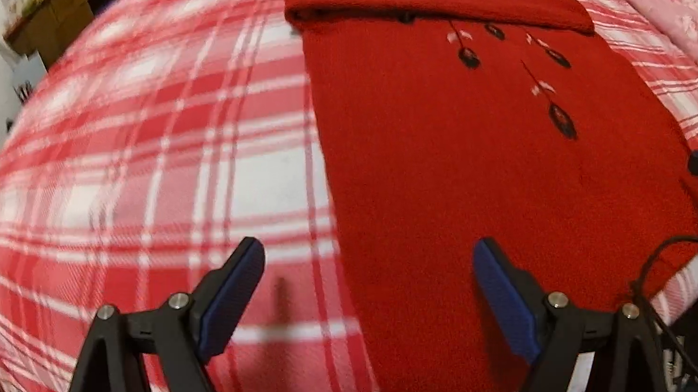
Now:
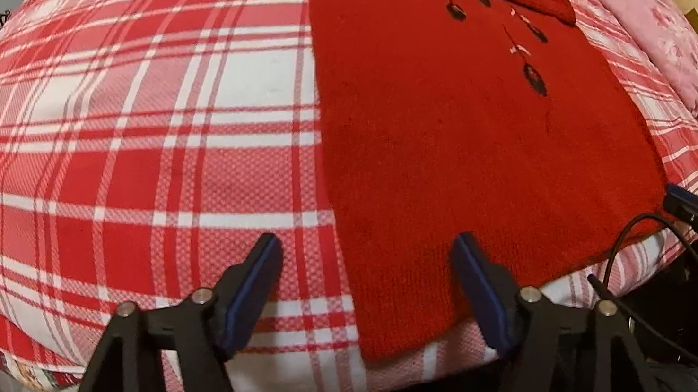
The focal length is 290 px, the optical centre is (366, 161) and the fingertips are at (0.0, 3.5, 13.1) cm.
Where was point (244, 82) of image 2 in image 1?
[257, 188]
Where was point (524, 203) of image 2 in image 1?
[559, 278]
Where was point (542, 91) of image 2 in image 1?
[572, 135]
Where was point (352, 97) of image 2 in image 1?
[366, 191]
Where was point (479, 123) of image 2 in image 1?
[506, 196]
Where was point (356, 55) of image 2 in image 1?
[366, 141]
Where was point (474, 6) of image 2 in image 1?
[487, 44]
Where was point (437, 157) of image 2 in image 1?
[462, 247]
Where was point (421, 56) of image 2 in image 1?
[436, 127]
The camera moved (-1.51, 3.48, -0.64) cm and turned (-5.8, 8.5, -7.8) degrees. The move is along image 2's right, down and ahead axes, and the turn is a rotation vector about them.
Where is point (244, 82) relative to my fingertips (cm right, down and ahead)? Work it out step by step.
Same point in image 1: (257, 188)
Lens distortion: too large to triangulate
Depth by eye ≈ 14.8 cm
Right of the camera ≈ -6.8 cm
Down from the camera ≈ -4.4 cm
From the fingertips = (right, down, depth) - fingertips = (-6.8, -4.4, 14.8) - (0.0, 3.5, 13.1) = (-6.8, -7.9, 1.7) cm
Between the fingers? no
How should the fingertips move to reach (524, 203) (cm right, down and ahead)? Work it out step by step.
Same point in image 1: (559, 278)
Lens distortion: too large to triangulate
Depth by eye ≈ 14.1 cm
Right of the camera ≈ 8.7 cm
Down from the camera ≈ 2.3 cm
From the fingertips = (right, down, depth) - fingertips = (8.7, 2.3, 14.1) - (0.0, 3.5, 13.1) = (8.7, -1.2, 1.0) cm
Between the fingers? no
